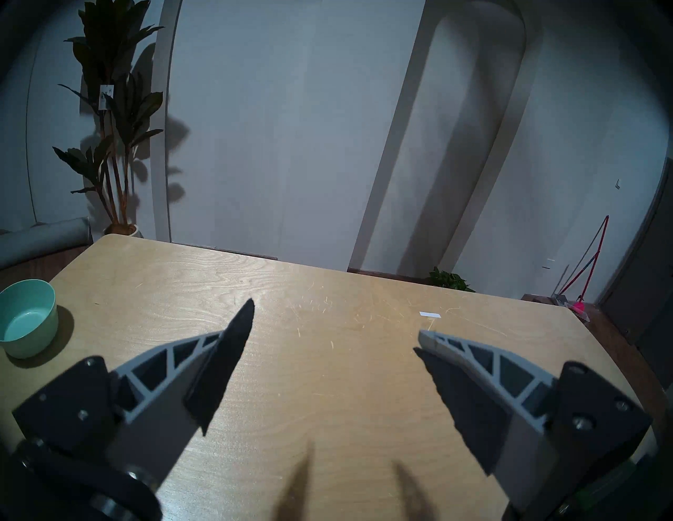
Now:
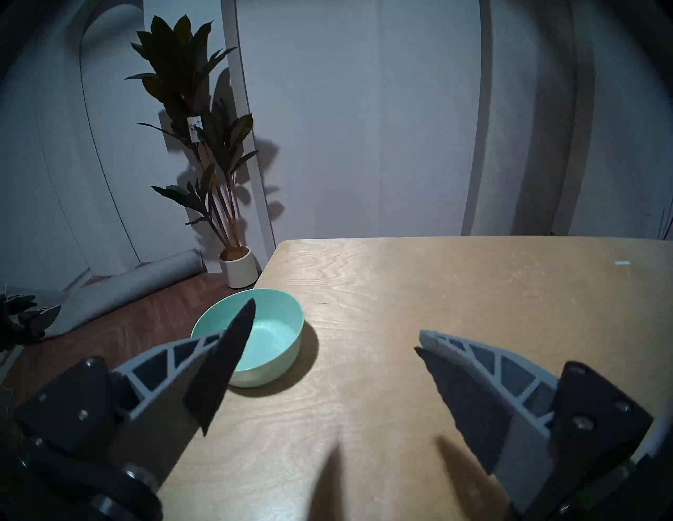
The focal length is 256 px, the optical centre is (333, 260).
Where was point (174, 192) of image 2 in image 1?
[71, 156]
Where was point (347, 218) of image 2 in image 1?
[249, 217]
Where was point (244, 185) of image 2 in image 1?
[143, 161]
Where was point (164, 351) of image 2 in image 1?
on the gripper
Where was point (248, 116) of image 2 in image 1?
[159, 93]
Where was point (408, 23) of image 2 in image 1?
[338, 41]
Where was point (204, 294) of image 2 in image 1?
hidden
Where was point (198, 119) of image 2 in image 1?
[111, 88]
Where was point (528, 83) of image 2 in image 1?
[445, 127]
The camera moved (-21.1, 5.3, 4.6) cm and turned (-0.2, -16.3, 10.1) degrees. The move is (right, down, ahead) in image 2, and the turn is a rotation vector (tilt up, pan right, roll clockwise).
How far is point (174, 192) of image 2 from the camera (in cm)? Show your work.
In image 1: (71, 156)
Lens distortion: too large to triangulate
Depth by eye ≈ 130.7 cm
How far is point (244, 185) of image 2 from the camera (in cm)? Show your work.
In image 1: (143, 161)
Lens distortion: too large to triangulate
Depth by eye ≈ 152.2 cm
